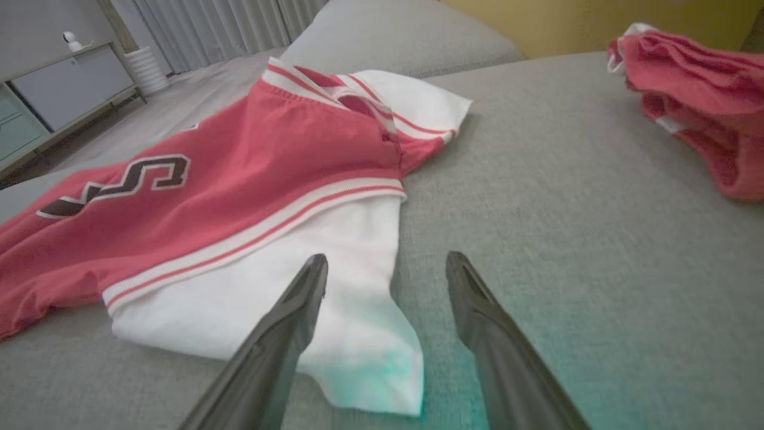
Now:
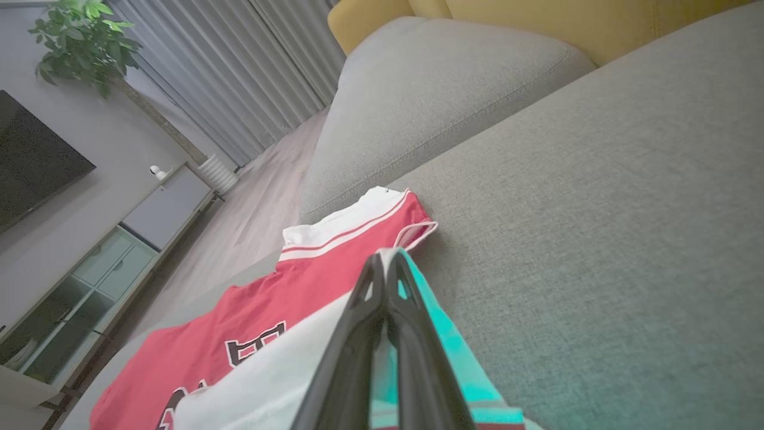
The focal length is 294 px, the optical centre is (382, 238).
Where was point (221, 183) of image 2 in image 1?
[148, 81]
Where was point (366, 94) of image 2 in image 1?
[341, 30]
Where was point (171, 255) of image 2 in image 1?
[65, 141]
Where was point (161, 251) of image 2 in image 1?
[53, 132]
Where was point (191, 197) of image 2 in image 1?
[107, 86]
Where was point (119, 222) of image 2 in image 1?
[7, 81]
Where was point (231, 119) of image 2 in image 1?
[180, 16]
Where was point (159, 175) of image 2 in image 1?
[72, 46]
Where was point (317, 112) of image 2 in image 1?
[280, 46]
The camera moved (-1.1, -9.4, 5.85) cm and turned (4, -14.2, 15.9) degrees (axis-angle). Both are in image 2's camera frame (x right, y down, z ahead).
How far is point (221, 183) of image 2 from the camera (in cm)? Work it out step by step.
Match in image 1: (148, 81)
Lens distortion: too large to triangulate
Estimated depth ≈ 306.4 cm
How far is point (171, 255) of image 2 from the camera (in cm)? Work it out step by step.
Match in image 1: (65, 141)
Lens distortion: too large to triangulate
Estimated depth ≈ 253.9 cm
